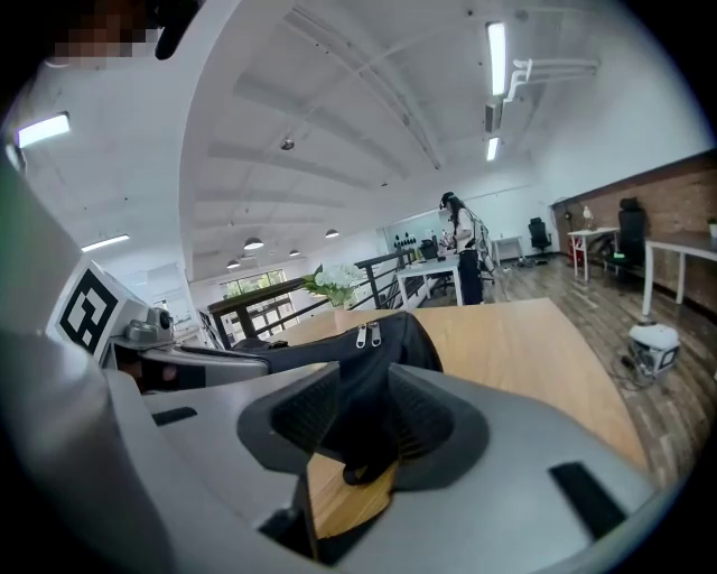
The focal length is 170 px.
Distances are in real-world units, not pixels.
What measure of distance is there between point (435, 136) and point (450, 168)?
179.9 centimetres

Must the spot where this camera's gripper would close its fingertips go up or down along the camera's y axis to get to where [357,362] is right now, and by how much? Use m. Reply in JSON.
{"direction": "down", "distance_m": 0.043}

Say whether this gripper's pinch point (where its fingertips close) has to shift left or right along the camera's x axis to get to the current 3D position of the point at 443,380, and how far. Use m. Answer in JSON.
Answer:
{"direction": "right", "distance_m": 0.048}

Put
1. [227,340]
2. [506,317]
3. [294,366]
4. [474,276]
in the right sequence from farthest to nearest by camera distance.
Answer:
[474,276], [227,340], [506,317], [294,366]

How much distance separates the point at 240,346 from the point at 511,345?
628 mm

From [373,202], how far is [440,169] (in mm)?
2482

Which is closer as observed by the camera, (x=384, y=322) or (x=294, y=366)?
(x=384, y=322)

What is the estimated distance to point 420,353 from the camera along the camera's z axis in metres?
0.174

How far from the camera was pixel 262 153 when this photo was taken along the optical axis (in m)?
2.532

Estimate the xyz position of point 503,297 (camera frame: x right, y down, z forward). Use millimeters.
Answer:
(2172, 243, 2105)

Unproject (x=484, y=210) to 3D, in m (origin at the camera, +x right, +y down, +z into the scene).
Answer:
(3.608, -2.077, 4.044)

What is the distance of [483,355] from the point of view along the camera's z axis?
1.021ft

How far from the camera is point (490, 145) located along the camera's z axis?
2507 mm

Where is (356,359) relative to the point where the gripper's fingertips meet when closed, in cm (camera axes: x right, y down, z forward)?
(0.3, 3.9, 8.3)

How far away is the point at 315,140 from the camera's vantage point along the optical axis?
265.4 cm

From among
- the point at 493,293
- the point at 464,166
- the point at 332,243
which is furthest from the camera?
the point at 332,243

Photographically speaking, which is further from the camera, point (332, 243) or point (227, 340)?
point (332, 243)

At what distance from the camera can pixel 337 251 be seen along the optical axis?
19.842 feet

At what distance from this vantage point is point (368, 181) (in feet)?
15.654

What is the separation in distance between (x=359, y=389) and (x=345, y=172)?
4948mm

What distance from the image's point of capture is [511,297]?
202.2cm

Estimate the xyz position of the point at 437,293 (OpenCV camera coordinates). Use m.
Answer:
(1.546, 0.231, 3.207)

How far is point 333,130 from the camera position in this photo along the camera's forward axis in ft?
8.143

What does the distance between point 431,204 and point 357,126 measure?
11.028ft

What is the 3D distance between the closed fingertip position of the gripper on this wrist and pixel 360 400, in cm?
8.9

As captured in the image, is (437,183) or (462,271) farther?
(437,183)

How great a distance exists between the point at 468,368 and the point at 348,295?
0.423 meters
